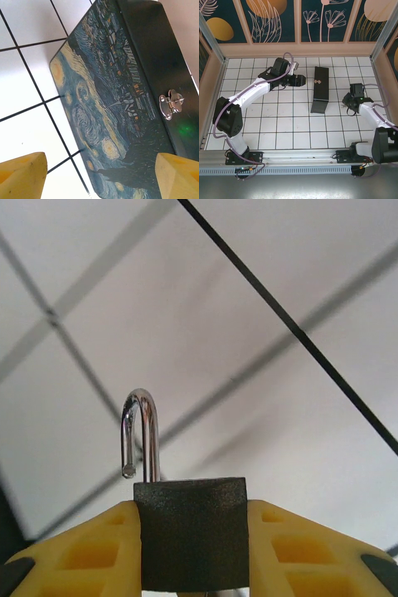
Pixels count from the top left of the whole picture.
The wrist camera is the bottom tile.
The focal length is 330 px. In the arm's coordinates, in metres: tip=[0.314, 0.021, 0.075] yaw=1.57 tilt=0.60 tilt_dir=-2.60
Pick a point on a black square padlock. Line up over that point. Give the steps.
Black square padlock: at (191, 551)
Going straight down, the gripper lands at: (193, 522)
Error right in the picture: about 0.003 m
Error up in the picture: about -0.003 m
Picture right, in the arm's axes = (cos(yaw), sin(yaw)) = (cos(1.57), sin(1.57)) = (0.001, 1.000)
Picture up, in the arm's axes = (-sin(yaw), cos(yaw)) = (-1.000, 0.001)
Move = error right * picture right + error up * picture up = 0.003 * (0.001, 1.000) + (-0.003) * (-1.000, 0.001) = (0.003, 0.003) m
New position = tip + move = (0.314, 0.021) + (0.003, 0.003) = (0.317, 0.024) m
Distance to move = sqrt(0.003^2 + 0.003^2) = 0.004 m
Lined up to begin with (within 0.02 m)? 0.004 < 0.02, so yes
